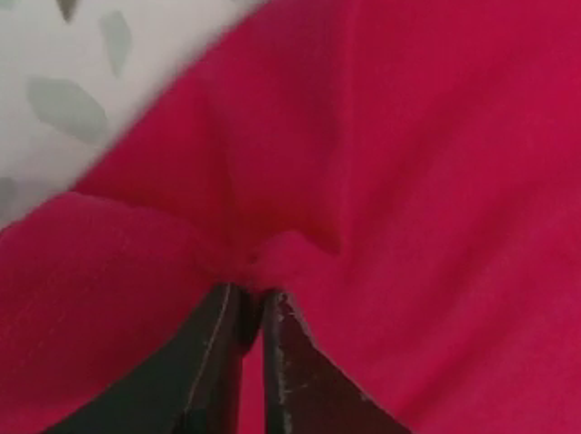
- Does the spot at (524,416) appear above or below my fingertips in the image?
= below
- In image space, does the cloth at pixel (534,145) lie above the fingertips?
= yes
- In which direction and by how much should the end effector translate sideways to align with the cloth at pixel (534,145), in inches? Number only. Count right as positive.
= 3.2
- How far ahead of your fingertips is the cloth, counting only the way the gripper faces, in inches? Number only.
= 2.6
